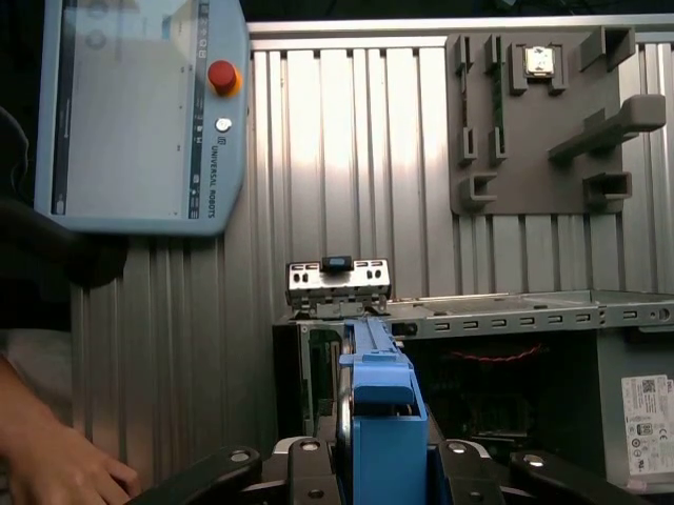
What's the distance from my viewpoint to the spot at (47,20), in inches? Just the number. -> 18.0
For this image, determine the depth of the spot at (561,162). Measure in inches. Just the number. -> 19.2
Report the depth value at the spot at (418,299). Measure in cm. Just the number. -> 46.7
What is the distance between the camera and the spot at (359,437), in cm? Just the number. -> 11.2
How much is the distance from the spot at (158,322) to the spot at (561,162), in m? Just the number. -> 0.508
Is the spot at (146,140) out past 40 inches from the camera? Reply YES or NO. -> NO
